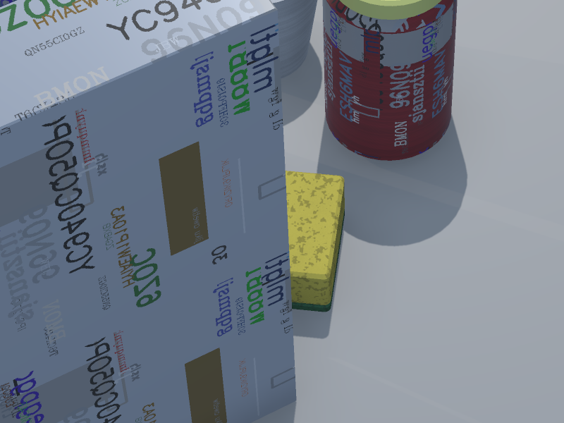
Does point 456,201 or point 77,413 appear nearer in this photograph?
point 77,413

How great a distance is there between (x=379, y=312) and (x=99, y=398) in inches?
7.92

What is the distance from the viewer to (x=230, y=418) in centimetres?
114.5

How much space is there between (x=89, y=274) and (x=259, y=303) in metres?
0.121

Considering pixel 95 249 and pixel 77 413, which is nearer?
pixel 95 249

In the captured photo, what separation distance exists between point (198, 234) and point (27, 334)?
9.1cm

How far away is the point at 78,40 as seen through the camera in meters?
0.901

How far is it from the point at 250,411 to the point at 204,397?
43 millimetres

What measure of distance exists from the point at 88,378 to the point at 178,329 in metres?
0.050

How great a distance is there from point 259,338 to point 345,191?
0.576 feet

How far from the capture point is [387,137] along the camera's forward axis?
1.236 m

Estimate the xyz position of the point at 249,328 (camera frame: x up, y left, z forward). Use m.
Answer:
(-0.059, 0.017, 1.087)

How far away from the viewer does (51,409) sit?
3.446 feet

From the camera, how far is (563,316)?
1195 millimetres

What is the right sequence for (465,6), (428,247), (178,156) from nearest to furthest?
(178,156) → (428,247) → (465,6)

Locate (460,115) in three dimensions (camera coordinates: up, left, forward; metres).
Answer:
(0.057, -0.106, 1.280)

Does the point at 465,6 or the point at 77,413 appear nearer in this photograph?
the point at 77,413

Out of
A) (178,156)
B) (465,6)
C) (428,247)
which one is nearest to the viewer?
(178,156)

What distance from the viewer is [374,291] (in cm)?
120.8

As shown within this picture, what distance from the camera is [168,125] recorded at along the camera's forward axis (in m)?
0.930

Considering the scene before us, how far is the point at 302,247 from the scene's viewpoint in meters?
1.184

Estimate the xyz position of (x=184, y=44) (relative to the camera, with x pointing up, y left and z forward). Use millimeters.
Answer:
(69, 41, 898)

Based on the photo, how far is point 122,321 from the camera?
1.024 meters
